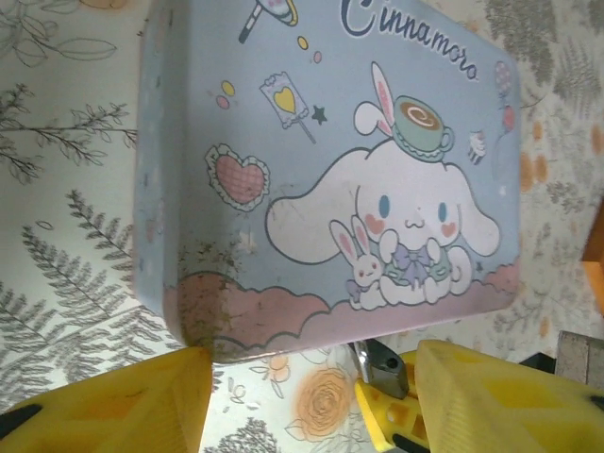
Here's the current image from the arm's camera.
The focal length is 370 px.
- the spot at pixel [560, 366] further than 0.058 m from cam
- Yes
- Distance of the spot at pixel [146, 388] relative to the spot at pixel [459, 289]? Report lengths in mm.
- Just about 132 mm.
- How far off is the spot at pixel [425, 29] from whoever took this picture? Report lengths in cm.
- I'd estimate 14.3 cm.
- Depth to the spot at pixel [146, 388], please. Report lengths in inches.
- 2.7 in from the camera.
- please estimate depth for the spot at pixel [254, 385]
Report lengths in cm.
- Approximately 18.3 cm.
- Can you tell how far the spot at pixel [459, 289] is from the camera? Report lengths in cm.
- Estimated at 15.9 cm.
